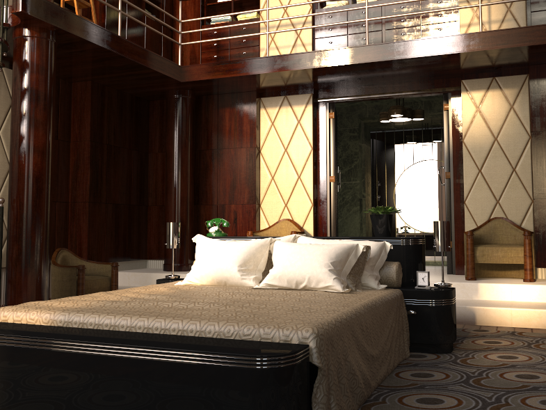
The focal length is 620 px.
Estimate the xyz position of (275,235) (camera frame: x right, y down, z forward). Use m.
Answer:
(0.03, 0.31, 6.38)

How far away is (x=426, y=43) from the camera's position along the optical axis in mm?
5312

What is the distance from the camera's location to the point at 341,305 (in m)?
2.65

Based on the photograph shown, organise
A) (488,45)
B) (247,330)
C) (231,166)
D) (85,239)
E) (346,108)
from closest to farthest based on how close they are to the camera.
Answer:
(247,330), (488,45), (85,239), (231,166), (346,108)

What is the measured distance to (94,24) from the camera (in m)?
4.90

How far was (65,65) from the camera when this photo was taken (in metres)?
5.56

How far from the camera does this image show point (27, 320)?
2505 mm

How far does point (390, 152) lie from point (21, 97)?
494cm

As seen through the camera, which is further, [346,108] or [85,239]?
[346,108]

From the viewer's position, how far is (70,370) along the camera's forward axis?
2123 mm

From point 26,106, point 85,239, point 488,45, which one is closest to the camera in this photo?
point 26,106

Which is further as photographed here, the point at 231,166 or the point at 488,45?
the point at 231,166

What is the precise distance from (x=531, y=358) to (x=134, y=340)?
91.0 inches

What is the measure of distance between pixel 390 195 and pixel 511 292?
3174 millimetres

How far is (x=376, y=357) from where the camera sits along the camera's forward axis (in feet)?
9.23

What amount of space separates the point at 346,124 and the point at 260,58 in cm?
236

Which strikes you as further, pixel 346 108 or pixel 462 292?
pixel 346 108

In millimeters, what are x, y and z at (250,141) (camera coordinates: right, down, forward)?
(-239, -681, 6602)

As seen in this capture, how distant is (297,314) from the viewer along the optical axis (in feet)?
7.85

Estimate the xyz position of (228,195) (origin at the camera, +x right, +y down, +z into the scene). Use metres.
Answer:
(-0.48, -0.10, 6.67)

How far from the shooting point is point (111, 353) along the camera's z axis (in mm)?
2064

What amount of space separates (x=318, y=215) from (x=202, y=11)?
2893 millimetres

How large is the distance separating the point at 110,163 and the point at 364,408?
15.1 ft
